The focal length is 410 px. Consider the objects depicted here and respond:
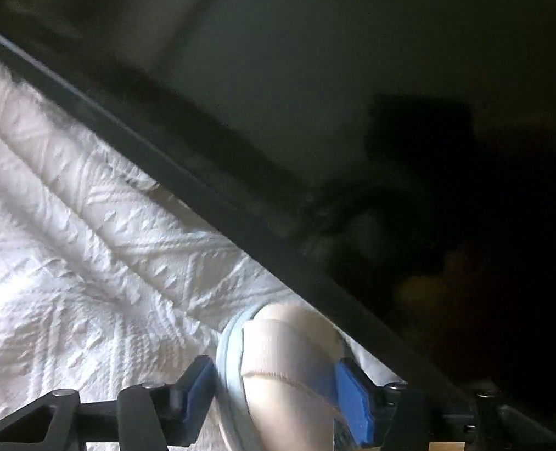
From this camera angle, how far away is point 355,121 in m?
0.184

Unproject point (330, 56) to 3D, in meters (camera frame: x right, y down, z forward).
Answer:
(0.024, -0.078, 0.177)

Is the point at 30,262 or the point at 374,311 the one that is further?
the point at 374,311

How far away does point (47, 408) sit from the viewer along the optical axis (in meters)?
0.077

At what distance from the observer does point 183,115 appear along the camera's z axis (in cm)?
21.4

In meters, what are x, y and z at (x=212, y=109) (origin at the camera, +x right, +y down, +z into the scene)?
(-0.034, -0.061, 0.207)

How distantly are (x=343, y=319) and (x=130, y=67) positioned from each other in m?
0.186

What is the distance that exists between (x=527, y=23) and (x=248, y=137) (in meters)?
0.147

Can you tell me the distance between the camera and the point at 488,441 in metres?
0.067

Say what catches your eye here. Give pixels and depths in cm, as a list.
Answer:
- dark monitor (382, 72): 17.2 cm

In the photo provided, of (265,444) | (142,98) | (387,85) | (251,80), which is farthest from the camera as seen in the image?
(142,98)

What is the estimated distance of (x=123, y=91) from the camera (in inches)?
8.73

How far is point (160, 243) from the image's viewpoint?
0.247 metres

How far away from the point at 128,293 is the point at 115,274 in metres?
0.015

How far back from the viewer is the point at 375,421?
9.2cm

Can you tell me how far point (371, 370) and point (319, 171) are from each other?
15.7cm

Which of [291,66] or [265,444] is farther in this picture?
[291,66]

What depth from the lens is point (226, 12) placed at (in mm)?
186
